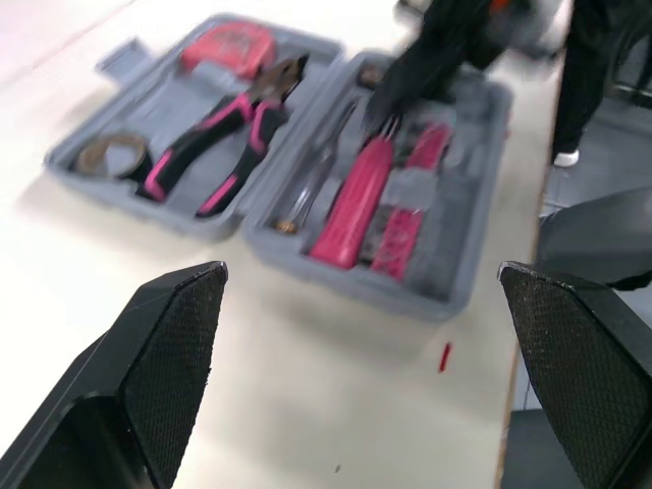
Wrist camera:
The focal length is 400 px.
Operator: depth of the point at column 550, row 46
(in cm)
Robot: 22.1cm
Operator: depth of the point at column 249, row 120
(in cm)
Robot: 26.7cm
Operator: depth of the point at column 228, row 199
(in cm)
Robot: 22.3cm
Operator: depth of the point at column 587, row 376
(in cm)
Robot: 6.9cm
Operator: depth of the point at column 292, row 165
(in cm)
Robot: 23.6cm
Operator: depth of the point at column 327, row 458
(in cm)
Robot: 16.7cm
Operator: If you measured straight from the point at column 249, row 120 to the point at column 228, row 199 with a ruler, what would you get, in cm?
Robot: 7.2cm
